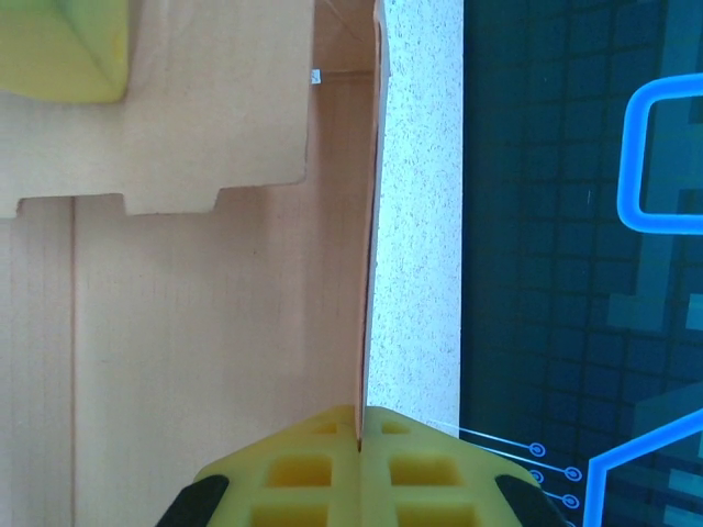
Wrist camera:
> The surface at (x=503, y=286) is how far from the surface at (x=78, y=265) in centimetres? Format: JSON
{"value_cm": 42.3}
> Seen from the camera, which is farther off, the surface at (x=126, y=426) or the surface at (x=503, y=286)? Format: JSON
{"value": "surface at (x=503, y=286)"}
> i need the depth for the surface at (x=372, y=378)
[centimetres] Format: JSON
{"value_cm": 32.1}
> Please compute the straight-line distance between the surface at (x=126, y=426) and the surface at (x=77, y=429). [centimetres] Format: JSON
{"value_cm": 1.9}
> Depth reading at the surface at (x=640, y=209) in centimetres? Format: JSON
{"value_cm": 39.2}
> I want to know how far the surface at (x=114, y=349) is from the camera. [centimetres] Format: JSON
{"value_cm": 13.7}
> i need the depth for the surface at (x=77, y=429)
[centimetres] Format: JSON
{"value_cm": 14.3}
> How far is the surface at (x=78, y=265) from where the picture was taken in centimetres? Format: JSON
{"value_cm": 13.6}
